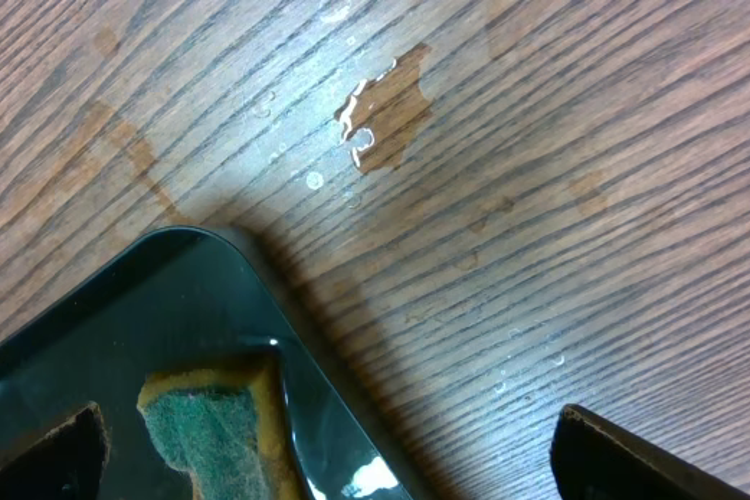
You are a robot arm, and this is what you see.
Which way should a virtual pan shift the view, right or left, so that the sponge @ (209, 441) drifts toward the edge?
Right.
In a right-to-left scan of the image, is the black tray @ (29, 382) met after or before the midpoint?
After.
